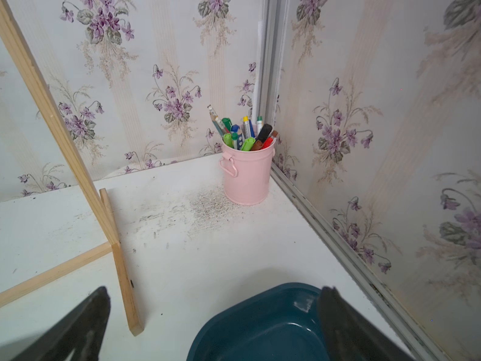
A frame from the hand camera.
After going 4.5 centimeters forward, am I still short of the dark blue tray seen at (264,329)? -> Yes
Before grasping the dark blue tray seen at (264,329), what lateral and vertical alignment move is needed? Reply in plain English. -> That's 6.0 centimeters to the right and 15.9 centimeters down.
